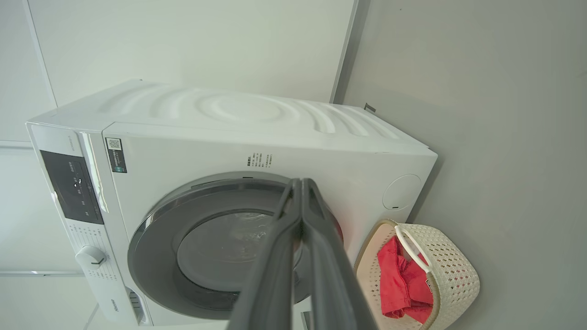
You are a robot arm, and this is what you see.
pixel x=250, y=43 depth (from camera) (millimeters):
800
further back: pixel x=202, y=38 or pixel x=55, y=314:
pixel x=55, y=314
camera range to pixel x=60, y=59 (millimeters):
690
pixel x=60, y=59 → pixel x=222, y=27 length (millimeters):
534
est. distance pixel x=55, y=314 to pixel x=135, y=48 (millimeters):
1127
pixel x=135, y=48 depth (from camera) (millimeters):
720
